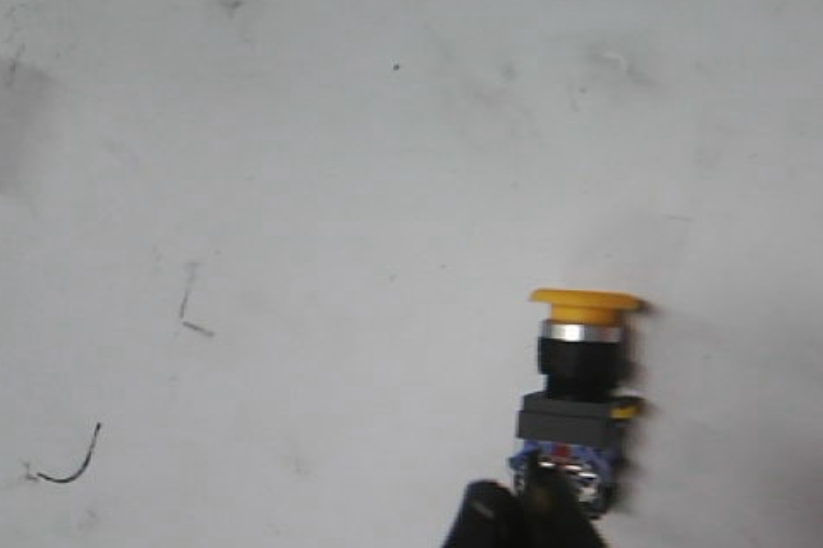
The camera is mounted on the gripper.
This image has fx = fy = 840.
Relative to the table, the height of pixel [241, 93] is 0.0 centimeters.
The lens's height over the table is 30.8 centimeters.
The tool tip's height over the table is 19.4 centimeters.
